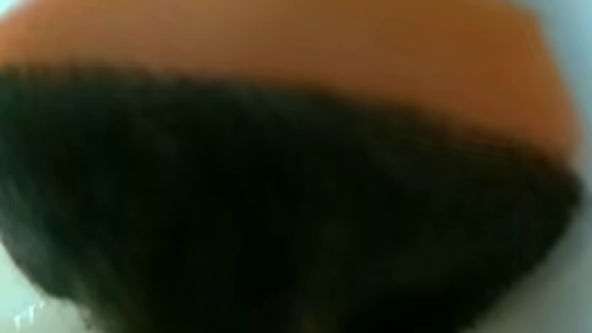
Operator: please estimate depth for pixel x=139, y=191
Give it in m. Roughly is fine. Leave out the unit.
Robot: 0.08
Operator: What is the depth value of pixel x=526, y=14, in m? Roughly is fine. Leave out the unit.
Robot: 0.10
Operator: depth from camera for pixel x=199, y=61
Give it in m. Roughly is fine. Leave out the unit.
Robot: 0.08
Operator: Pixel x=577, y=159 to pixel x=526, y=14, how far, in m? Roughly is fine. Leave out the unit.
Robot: 0.03
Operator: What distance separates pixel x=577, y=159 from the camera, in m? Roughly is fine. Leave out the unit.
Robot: 0.12
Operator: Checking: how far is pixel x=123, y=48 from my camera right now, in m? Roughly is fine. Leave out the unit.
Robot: 0.08
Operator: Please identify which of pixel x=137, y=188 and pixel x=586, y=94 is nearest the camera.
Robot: pixel x=137, y=188
